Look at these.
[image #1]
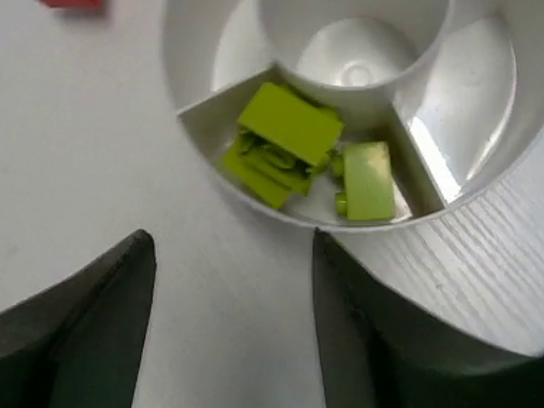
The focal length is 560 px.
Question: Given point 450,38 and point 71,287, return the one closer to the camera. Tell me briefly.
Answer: point 71,287

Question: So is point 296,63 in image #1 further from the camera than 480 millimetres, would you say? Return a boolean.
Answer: False

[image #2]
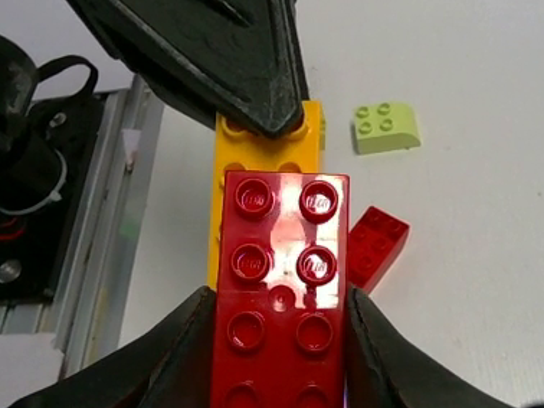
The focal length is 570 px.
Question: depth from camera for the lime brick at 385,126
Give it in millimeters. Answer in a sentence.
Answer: It's roughly 416 millimetres from the lens.

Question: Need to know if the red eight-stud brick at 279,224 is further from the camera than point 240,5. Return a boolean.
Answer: False

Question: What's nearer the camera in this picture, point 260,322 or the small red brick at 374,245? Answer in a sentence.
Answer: Point 260,322 is closer.

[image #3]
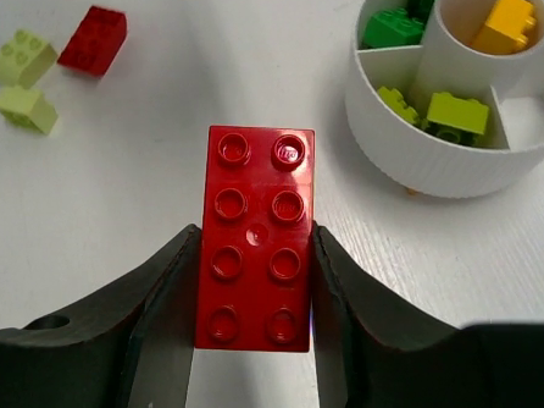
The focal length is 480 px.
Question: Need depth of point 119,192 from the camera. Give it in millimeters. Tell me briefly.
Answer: Maybe 357 millimetres.

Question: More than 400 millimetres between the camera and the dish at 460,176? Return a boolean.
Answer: False

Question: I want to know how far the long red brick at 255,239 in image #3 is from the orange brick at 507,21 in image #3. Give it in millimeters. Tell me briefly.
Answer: roughly 215 millimetres

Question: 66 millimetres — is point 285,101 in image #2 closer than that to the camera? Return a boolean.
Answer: False

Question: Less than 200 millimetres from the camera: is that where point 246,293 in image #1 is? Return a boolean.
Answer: False

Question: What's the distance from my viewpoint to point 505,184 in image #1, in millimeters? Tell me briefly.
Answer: 277 millimetres or so.

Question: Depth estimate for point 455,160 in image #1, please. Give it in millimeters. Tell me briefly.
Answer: Close to 261 millimetres.

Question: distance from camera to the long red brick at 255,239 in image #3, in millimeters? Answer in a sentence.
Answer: That's 135 millimetres.

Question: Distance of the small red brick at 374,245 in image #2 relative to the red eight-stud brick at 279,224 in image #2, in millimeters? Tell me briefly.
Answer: About 235 millimetres.

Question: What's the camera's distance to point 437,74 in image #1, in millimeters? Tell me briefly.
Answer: Looks like 261 millimetres.

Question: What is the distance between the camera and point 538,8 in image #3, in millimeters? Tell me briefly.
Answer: Somewhere near 260 millimetres.

